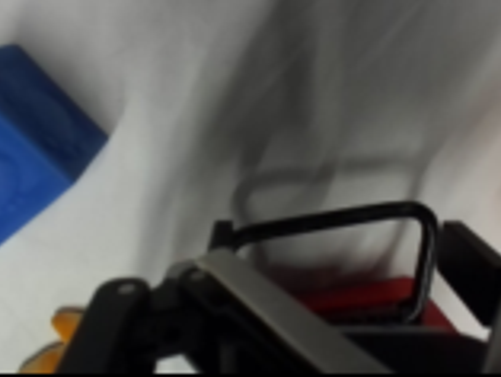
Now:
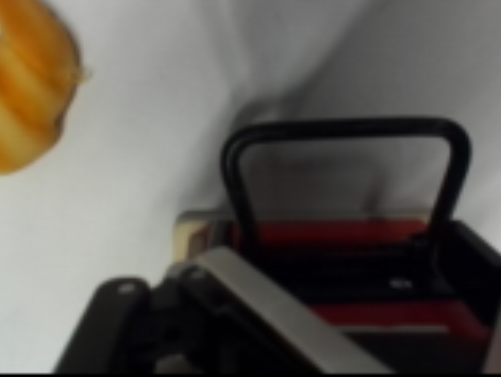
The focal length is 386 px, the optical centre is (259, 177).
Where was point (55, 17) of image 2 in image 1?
hidden
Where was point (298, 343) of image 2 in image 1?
on the gripper
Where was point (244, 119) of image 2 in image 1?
hidden
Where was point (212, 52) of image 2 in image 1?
hidden
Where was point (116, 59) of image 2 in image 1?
hidden
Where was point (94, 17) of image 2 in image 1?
hidden
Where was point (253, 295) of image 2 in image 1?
on the gripper
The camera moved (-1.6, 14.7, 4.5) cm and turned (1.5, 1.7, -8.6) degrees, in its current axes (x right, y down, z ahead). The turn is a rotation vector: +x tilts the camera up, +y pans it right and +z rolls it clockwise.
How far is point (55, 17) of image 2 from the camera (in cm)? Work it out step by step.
In image 1: hidden, so can't triangulate
Depth ≈ 17.4 cm
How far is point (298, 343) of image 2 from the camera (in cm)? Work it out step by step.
In image 1: it moves with the camera, so can't triangulate
Depth ≈ 7.8 cm
